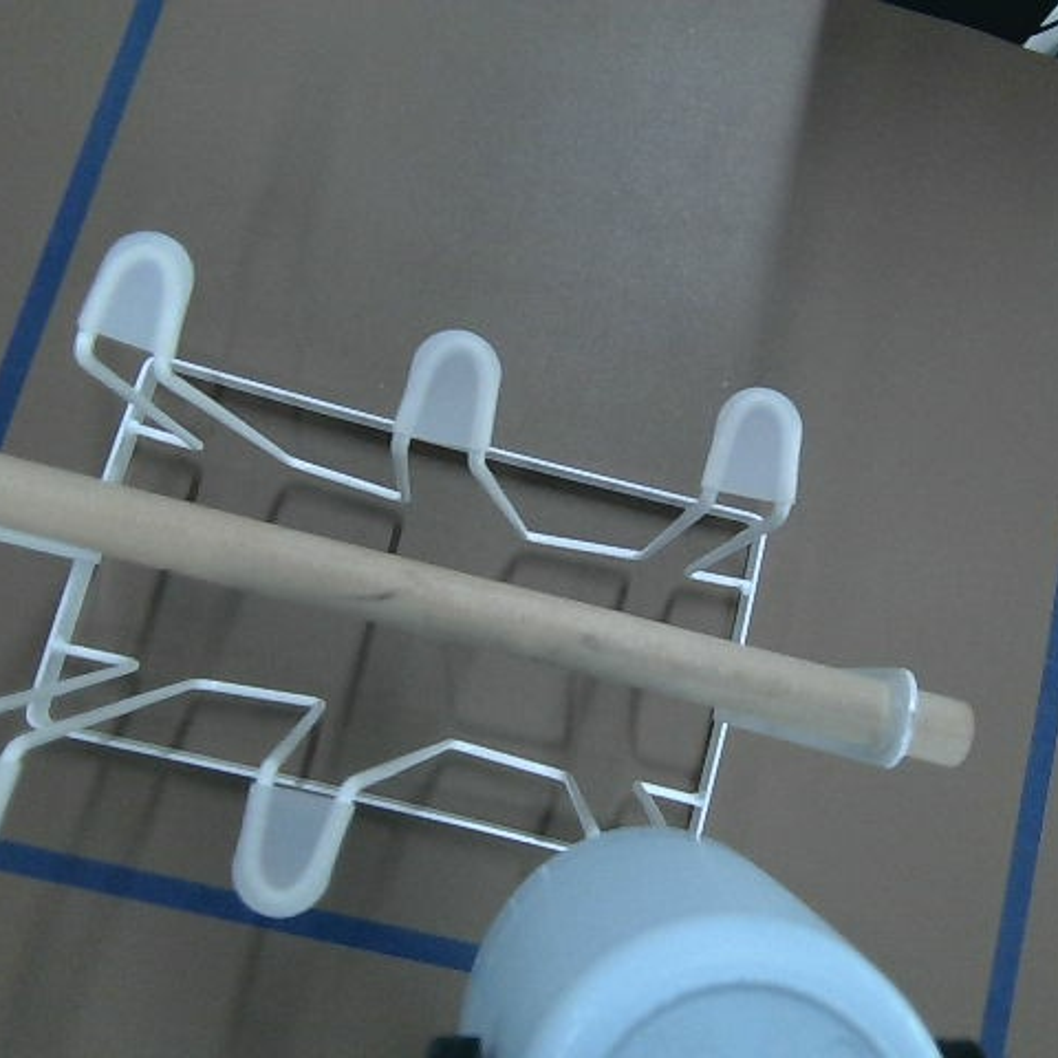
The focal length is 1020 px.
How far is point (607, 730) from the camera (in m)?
0.36
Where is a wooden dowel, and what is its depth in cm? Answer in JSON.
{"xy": [825, 706], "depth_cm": 19.8}
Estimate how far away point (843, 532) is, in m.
0.39
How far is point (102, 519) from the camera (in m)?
0.19
